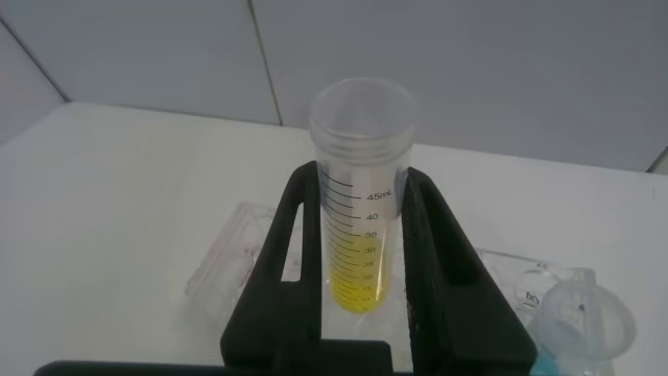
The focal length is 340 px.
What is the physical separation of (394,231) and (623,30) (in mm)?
274

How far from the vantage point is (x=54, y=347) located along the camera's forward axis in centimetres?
27.7

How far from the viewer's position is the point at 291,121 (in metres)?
0.43

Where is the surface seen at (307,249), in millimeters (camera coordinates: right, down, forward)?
(-7, 16, 92)

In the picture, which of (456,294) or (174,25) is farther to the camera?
(174,25)

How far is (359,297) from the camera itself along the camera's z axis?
0.14 metres

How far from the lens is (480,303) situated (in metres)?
0.07

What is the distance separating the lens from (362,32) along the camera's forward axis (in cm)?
31.7

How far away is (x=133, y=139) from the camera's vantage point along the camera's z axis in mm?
461

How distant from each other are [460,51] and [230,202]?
0.27 metres

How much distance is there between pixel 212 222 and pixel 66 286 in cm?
14.3

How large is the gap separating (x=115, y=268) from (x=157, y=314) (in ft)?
0.25

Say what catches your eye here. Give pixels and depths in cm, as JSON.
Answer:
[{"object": "tube rack", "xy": [235, 261], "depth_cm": 31.5}]

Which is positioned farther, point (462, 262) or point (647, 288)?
point (647, 288)

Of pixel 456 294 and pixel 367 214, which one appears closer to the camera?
pixel 456 294

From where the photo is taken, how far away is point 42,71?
513 mm

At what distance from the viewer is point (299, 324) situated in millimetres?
71

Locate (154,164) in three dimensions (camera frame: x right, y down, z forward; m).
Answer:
(-0.220, -0.034, 0.421)
